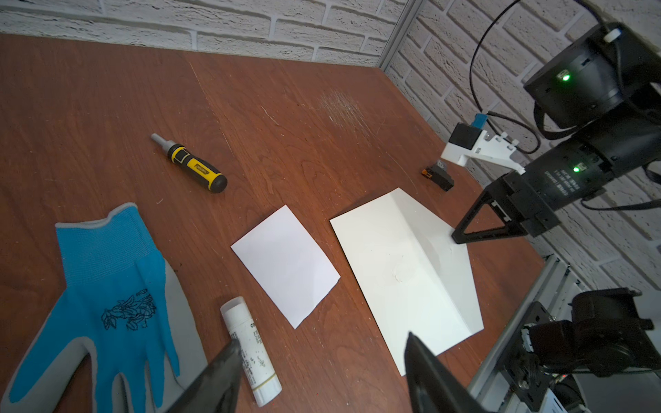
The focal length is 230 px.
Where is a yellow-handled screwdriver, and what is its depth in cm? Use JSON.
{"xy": [198, 168], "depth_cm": 30.8}
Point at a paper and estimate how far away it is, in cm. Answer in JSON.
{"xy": [279, 251], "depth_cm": 30.7}
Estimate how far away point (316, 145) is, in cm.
46.1
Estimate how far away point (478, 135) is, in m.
0.283
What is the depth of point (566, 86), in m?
0.217
